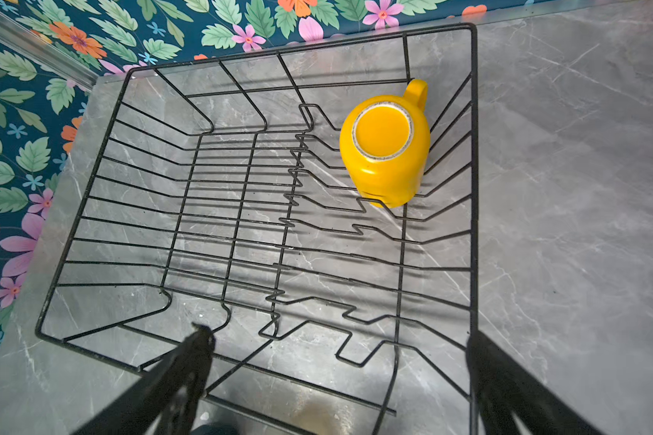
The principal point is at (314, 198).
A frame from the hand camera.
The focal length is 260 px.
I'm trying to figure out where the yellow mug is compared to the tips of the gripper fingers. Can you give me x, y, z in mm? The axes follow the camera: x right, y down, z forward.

(44, -98, 124)

